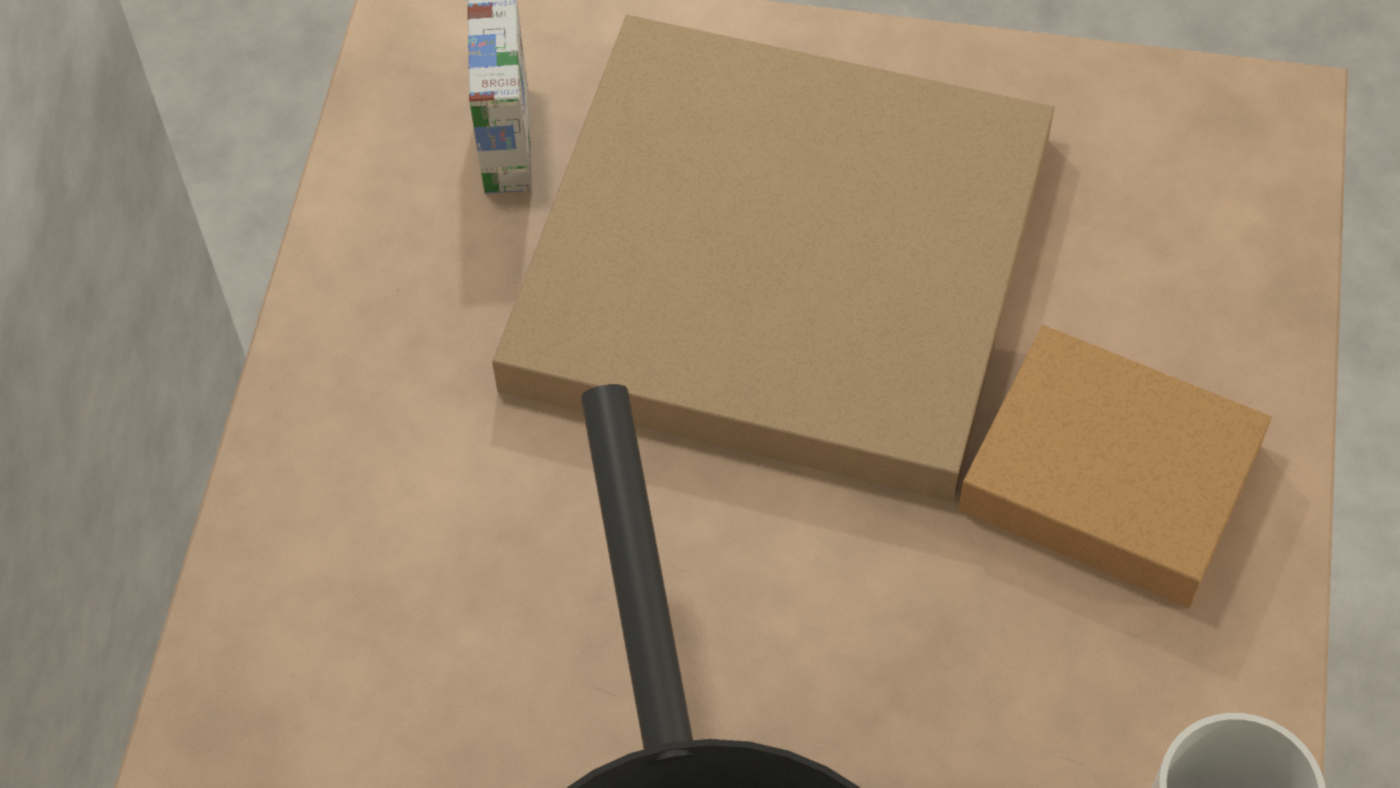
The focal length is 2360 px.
Looking through the camera, the box @ <1114, 465> is about 4 ft away.
As far as I can tell, the surface at <1374, 767> is 6 ft from the camera.
The estimated depth of the surface at <241, 494> from the camera is 4 ft.
In camera coordinates, the surface at <911, 136> has a depth of 4 ft.
The surface at <906, 115> appears at a camera distance of 4 ft.
Going straight from the surface at <1374, 767> to the surface at <906, 115> covers 3 ft.
Seen from the camera, the surface at <688, 297> lies at a depth of 4 ft.
As far as I can tell, the surface at <1113, 94> is 4 ft from the camera.
